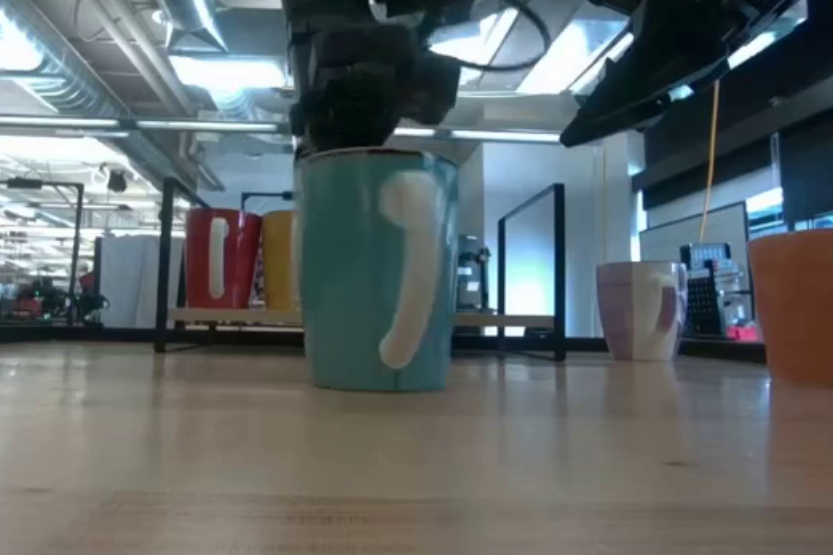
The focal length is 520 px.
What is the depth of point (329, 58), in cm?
25.8
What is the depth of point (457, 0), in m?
0.36
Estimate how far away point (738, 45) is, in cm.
32.3
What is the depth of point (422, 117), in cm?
38.4
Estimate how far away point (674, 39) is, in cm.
31.7
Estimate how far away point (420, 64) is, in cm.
27.0
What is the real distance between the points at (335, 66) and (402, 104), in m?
0.12
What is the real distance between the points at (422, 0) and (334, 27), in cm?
12.6
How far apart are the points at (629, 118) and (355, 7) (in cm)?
21.1
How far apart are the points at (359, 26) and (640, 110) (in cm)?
23.6
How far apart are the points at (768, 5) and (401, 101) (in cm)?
20.3
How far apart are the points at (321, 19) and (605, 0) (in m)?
0.22
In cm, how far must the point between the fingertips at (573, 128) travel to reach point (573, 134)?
2.1
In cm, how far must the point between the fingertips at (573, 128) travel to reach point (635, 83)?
4.6
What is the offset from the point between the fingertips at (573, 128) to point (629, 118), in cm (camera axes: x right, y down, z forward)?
4.8, -1.2, 1.8
